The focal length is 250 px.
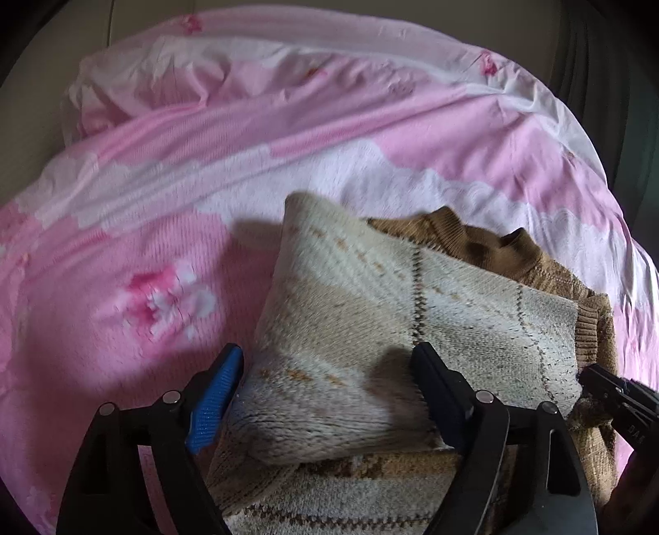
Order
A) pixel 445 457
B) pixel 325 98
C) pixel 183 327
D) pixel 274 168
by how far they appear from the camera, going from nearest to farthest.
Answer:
1. pixel 445 457
2. pixel 183 327
3. pixel 274 168
4. pixel 325 98

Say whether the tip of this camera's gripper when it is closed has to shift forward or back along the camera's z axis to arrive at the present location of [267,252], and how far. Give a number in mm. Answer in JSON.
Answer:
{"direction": "forward", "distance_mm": 43}

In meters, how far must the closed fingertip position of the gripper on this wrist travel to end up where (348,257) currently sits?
0.048

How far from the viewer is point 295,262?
12.6cm

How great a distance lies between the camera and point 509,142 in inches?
10.24

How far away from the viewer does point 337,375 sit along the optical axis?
0.305ft

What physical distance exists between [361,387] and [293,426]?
0.031m

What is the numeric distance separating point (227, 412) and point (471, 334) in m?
0.127

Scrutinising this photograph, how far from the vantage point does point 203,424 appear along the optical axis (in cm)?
6.5

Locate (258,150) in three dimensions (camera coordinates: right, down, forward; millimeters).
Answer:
(-67, -126, 219)

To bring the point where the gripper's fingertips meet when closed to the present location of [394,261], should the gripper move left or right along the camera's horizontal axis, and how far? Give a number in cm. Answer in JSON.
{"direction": "right", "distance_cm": 4.2}

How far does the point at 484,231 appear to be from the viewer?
0.684 feet

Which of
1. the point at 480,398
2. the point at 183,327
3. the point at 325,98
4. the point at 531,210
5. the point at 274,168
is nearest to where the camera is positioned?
the point at 480,398

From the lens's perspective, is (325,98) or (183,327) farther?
(325,98)

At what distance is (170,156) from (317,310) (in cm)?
27.9

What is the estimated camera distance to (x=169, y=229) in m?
0.167

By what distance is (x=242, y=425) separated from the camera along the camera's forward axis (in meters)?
0.075

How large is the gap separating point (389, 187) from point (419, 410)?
0.199 meters

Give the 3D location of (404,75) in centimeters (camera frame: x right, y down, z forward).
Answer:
(12.2, -31.6, 28.4)

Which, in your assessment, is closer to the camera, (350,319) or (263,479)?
(263,479)

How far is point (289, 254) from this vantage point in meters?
0.130

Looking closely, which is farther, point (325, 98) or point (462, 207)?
point (325, 98)

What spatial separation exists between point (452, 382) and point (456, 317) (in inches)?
2.42

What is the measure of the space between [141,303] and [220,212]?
0.308 ft

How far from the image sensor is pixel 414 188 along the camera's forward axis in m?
0.227

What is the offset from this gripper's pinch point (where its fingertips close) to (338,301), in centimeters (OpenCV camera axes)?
(0.6, -2.4, -1.4)

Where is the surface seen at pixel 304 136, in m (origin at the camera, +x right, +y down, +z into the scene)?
(-0.022, -0.148, 0.233)
